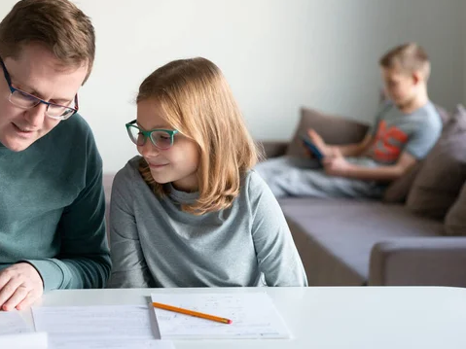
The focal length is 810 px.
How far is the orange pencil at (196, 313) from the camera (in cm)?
141.4
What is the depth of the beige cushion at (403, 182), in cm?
368.0
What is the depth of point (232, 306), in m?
1.41
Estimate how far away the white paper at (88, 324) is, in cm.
137.2
